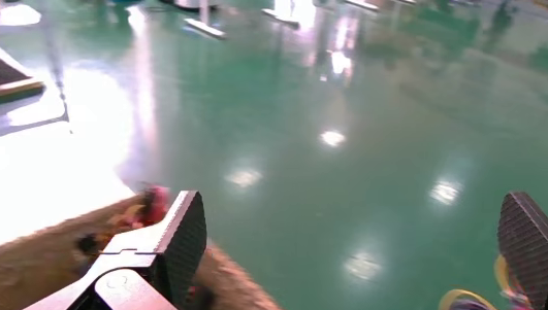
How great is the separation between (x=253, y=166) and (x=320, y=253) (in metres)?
0.630

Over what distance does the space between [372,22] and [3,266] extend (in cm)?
427.7

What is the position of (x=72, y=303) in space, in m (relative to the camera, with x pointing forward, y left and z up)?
(0.096, 0.041, -0.031)

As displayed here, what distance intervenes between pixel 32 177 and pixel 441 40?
381.9cm

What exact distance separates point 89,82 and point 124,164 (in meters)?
0.930

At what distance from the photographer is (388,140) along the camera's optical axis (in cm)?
247.2

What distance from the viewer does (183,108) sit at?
102.55 inches

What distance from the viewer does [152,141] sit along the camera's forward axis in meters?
2.300

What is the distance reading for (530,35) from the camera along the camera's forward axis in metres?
4.382

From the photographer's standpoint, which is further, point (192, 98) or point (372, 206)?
point (192, 98)

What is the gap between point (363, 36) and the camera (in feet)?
12.926

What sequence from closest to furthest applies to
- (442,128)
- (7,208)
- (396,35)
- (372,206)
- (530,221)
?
(530,221) < (7,208) < (372,206) < (442,128) < (396,35)

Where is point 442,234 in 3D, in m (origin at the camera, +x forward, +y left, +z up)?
(1.850, -0.721, -0.340)

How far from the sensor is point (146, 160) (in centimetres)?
217.1

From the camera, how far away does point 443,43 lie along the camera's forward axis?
12.998 feet

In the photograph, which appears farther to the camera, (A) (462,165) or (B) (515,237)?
(A) (462,165)

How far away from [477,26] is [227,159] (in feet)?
11.657

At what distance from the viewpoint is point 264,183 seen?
2063 mm

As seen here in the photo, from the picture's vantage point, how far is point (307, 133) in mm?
2460

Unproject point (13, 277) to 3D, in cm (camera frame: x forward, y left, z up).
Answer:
(45.7, 25.0, -12.0)

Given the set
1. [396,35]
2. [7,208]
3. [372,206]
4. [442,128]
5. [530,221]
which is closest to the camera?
[530,221]

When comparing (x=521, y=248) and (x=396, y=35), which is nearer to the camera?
(x=521, y=248)

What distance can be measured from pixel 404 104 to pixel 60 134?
1.994 meters
